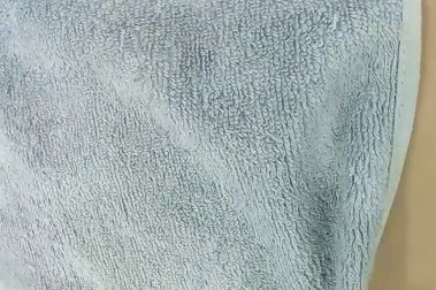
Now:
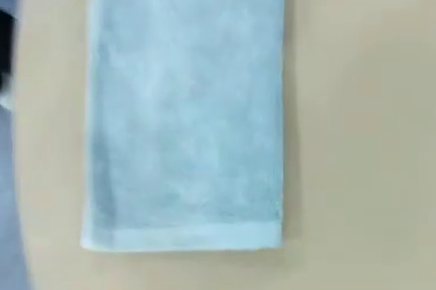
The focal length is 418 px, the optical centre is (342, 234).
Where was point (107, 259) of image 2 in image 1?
out of view
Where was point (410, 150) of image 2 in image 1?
[206, 275]
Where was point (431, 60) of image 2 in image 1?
[240, 72]
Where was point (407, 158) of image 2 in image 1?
[204, 289]
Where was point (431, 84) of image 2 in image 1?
[241, 132]
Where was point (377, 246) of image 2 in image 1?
out of view
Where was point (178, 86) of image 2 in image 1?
out of view
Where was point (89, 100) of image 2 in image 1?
out of view
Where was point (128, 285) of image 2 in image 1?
out of view
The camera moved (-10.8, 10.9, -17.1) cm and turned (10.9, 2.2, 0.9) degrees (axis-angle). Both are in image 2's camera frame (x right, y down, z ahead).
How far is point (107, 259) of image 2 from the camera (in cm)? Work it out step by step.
Match in image 1: out of view, so can't triangulate
Depth by eye ≈ 32.1 cm
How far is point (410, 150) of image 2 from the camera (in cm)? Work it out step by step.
Match in image 1: (206, 275)
Lens distortion: too large to triangulate
Depth by eye ≈ 31.4 cm
